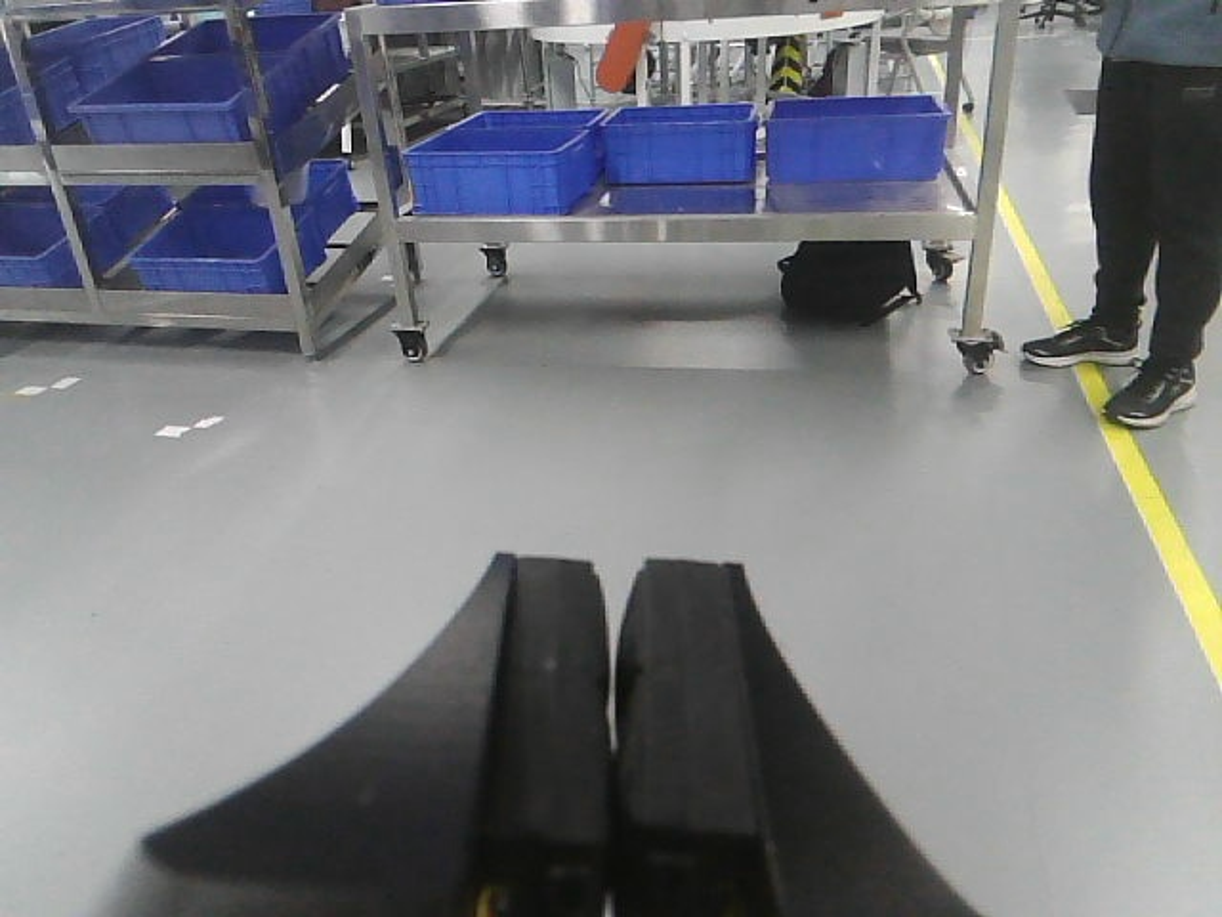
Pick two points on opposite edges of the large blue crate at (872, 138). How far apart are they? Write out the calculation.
True size: about 42.2 cm
Opposite edges: (767, 140), (943, 137)
Size in the image = sqrt((943 - 767)^2 + (140 - 137)^2) = 176 px
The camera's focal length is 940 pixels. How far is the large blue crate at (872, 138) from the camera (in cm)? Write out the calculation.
Depth = focal length * true size / size in the image = 940 * 42.2 / 176 = 225.4 cm
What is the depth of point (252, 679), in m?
1.426
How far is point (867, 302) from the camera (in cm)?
248.5
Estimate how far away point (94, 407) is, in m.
2.307
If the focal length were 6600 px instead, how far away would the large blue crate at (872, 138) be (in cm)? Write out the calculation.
Depth = focal length * true size / size in the image = 6600 * 42.2 / 176 = 1582.5 cm
